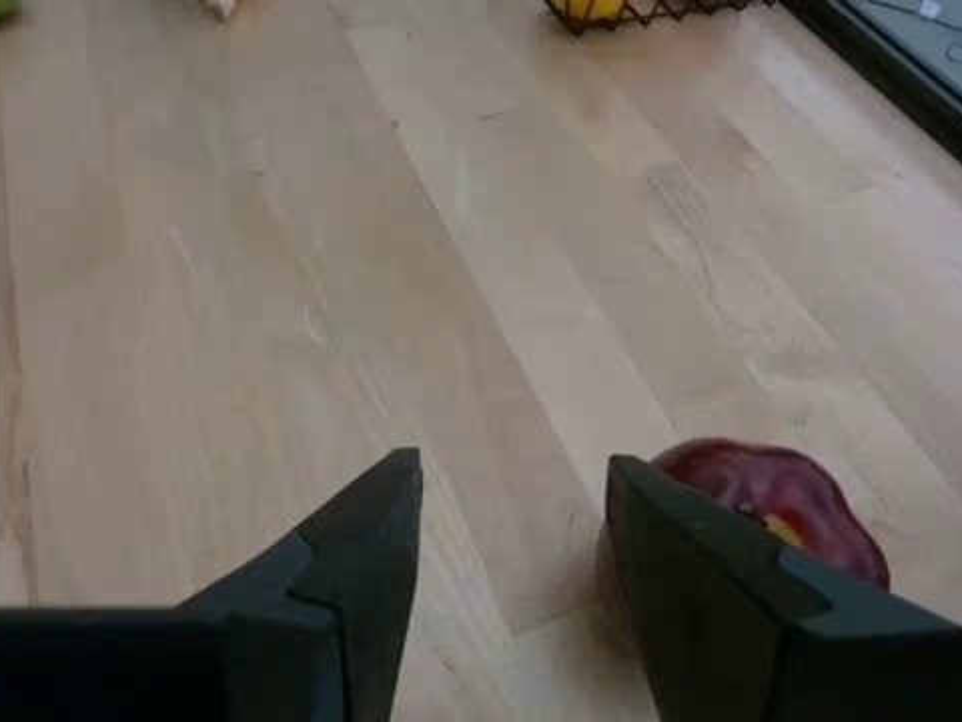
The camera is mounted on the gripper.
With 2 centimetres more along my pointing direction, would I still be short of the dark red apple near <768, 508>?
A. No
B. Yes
B
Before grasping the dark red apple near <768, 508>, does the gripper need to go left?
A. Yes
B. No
B
